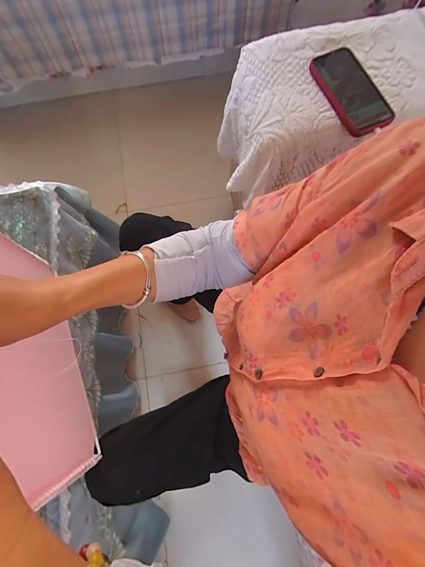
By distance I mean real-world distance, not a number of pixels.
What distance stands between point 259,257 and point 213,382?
373mm

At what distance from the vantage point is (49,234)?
0.605 meters

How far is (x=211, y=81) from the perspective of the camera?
1.300 meters

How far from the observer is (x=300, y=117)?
49.7 centimetres

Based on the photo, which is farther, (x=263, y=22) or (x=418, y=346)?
(x=263, y=22)

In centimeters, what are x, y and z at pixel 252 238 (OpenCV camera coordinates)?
(4.3, -4.9, 31.1)

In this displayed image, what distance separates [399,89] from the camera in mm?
503

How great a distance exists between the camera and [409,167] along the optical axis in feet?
0.657

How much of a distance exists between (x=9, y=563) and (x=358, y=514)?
213mm

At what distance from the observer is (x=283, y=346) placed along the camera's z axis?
0.892ft

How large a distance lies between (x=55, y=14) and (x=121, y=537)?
129.9 centimetres

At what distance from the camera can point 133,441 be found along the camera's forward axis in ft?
1.602

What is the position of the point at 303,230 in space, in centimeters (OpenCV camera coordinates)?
(8.1, -4.7, 25.6)

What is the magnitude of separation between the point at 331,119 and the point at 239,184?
0.648 feet

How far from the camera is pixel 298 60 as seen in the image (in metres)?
0.524

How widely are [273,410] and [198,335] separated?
0.735 m

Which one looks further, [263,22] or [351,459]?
[263,22]

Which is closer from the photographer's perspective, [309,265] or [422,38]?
[309,265]

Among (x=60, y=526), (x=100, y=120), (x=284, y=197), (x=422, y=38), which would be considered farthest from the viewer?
(x=100, y=120)

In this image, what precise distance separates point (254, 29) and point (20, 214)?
2.946 ft

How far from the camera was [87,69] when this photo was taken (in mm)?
931

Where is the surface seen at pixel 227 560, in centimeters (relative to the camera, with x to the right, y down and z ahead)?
(4.3, 80.3, 83.1)

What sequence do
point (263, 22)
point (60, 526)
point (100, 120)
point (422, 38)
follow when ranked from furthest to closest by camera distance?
point (100, 120) → point (263, 22) → point (422, 38) → point (60, 526)
